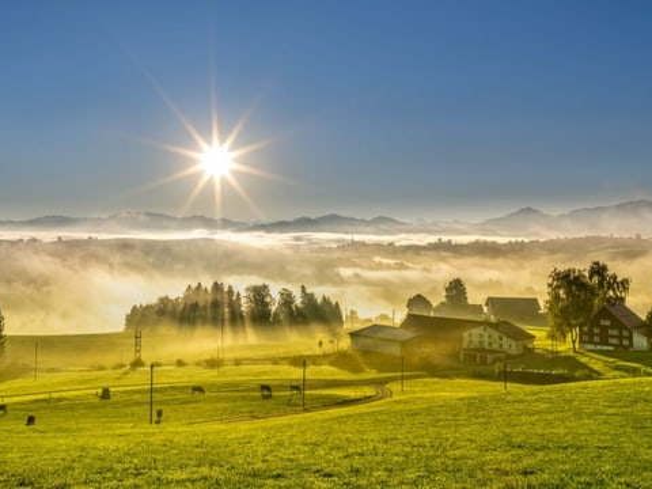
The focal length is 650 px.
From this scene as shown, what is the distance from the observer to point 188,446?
38.2 metres

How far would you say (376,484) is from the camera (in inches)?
1038

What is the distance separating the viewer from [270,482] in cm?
2740

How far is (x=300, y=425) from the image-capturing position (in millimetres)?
46392

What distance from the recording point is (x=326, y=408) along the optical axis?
73.5 meters

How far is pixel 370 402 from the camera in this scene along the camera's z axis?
246ft

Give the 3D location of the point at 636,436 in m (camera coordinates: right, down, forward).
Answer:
(16.31, 10.11, 33.56)

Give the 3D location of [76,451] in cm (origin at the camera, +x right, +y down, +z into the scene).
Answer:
(-1428, 1192, 3833)

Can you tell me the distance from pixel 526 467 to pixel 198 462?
619 inches

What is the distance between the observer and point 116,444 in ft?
133

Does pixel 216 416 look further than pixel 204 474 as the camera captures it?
Yes

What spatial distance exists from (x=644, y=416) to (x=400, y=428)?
15.0m

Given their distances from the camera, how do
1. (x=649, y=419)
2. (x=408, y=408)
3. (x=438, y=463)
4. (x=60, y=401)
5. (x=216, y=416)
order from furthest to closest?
(x=60, y=401)
(x=216, y=416)
(x=408, y=408)
(x=649, y=419)
(x=438, y=463)

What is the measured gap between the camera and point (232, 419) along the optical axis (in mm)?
64848

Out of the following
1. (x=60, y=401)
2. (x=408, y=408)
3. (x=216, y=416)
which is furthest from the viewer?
(x=60, y=401)

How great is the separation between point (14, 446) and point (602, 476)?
118 ft

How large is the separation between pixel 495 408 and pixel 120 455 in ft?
83.8

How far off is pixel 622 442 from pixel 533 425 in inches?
251

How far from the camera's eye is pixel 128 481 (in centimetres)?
2908

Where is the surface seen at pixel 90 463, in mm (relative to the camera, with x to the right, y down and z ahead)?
(-11873, 11098, 33669)

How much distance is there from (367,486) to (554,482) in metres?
7.37

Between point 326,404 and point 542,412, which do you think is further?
point 326,404

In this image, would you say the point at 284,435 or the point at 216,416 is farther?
the point at 216,416
